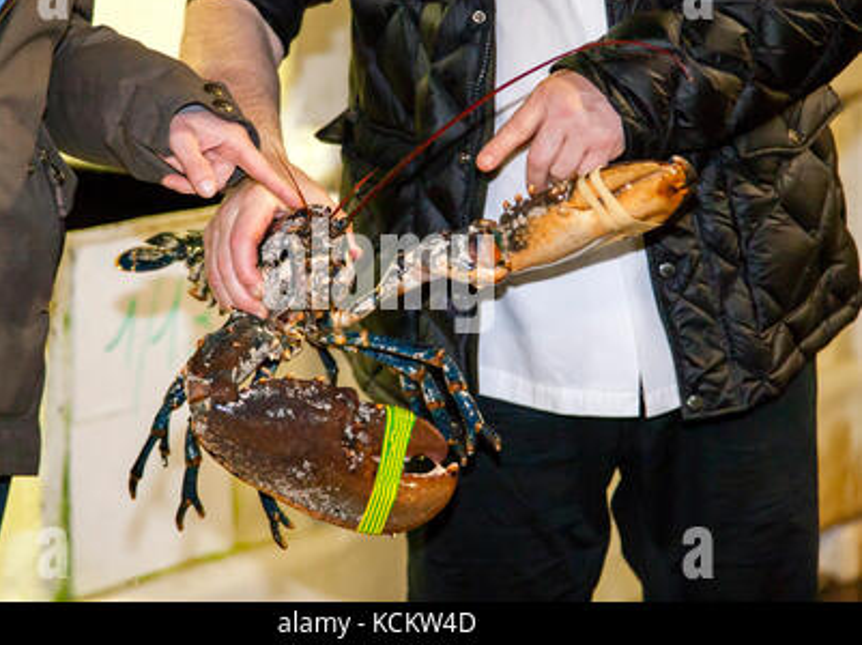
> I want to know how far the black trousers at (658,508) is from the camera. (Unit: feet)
5.9 feet
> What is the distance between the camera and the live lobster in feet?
5.2 feet
